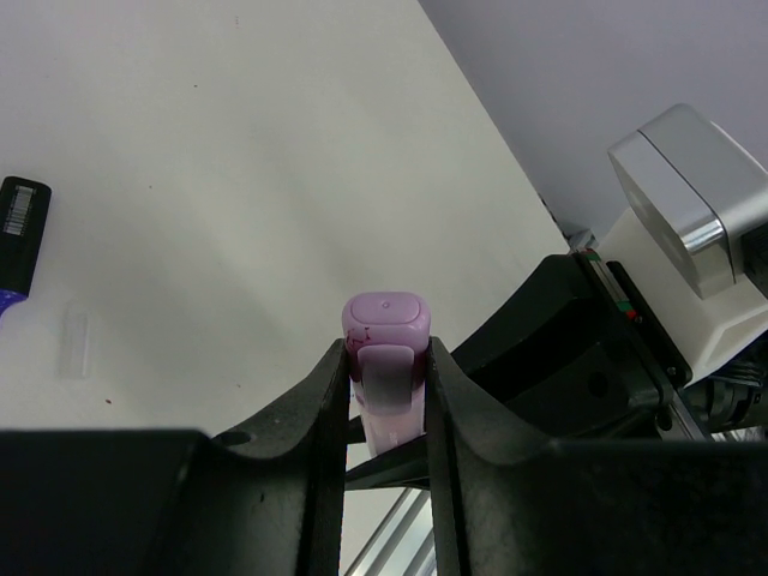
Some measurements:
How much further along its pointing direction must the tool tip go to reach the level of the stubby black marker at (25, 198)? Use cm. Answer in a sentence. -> The approach depth from the fingertips to the stubby black marker is about 14.0 cm.
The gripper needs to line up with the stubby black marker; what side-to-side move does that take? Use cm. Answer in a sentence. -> The lateral offset of the stubby black marker from the gripper fingertips is 21.7 cm to the left.
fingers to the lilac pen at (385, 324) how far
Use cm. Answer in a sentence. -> The lilac pen at (385, 324) is located 2.9 cm from the end effector's fingertips.
